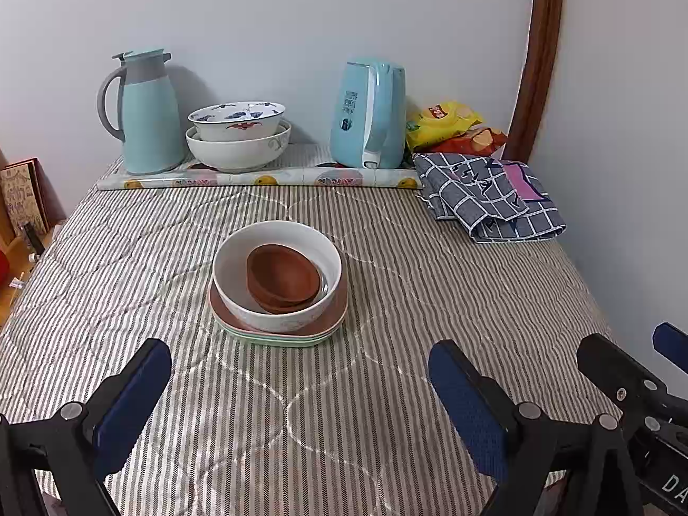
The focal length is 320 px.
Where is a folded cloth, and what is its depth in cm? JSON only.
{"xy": [490, 196], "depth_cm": 49.1}
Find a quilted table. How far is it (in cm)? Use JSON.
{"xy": [358, 412], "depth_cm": 26.9}
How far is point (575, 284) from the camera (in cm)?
38.9
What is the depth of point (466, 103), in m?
0.640
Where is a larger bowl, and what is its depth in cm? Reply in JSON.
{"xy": [233, 280], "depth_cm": 30.7}
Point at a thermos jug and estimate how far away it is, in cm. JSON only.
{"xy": [145, 112], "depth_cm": 49.9}
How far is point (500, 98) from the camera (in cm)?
62.4
